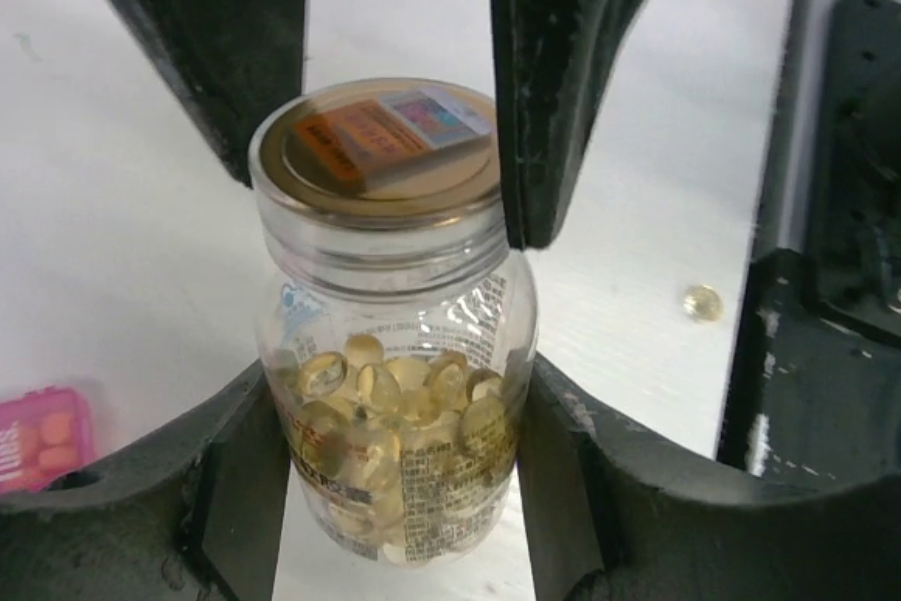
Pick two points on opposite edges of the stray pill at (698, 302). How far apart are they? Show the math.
Physical size ≈ 1.6 cm
Edges: (682, 302), (721, 302)
Apparent size = 721 − 682 = 39 px
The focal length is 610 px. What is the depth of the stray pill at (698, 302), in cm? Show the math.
Depth = focal length × physical size ÷ apparent size = 610 × 1.6 ÷ 39 = 25.0 cm
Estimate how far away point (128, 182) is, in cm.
22.6
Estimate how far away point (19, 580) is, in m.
0.047
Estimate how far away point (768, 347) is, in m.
0.237
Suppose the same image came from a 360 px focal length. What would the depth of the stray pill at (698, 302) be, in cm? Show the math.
Depth = focal length × physical size ÷ apparent size = 360 × 1.6 ÷ 39 = 14.8 cm
